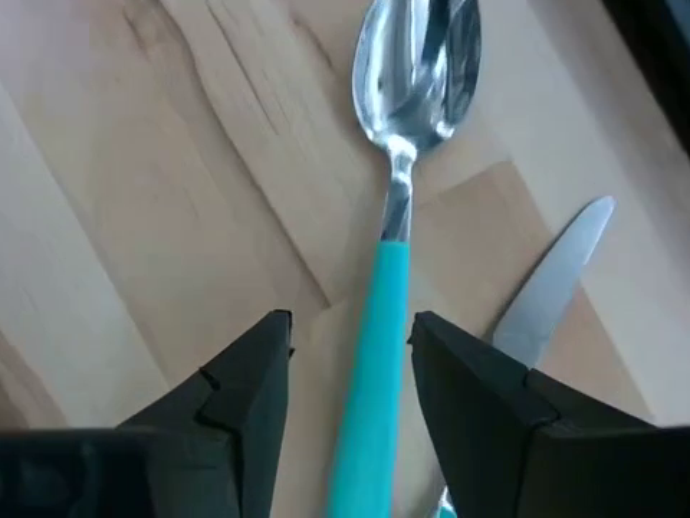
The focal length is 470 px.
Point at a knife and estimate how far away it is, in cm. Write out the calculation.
Position in the image: (549, 294)
Edges: (537, 265), (577, 286)
Span in the image = √((577 - 537)² + (286 - 265)²) = 45 px
True span ≈ 1.5 cm
Distance = focal length · true span / span in the image = 470 · 1.5 / 45 = 15.7 cm
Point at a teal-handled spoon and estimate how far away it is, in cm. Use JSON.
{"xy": [413, 87], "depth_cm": 14.5}
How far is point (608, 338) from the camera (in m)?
0.159
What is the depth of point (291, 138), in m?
0.153
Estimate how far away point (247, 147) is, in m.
0.153
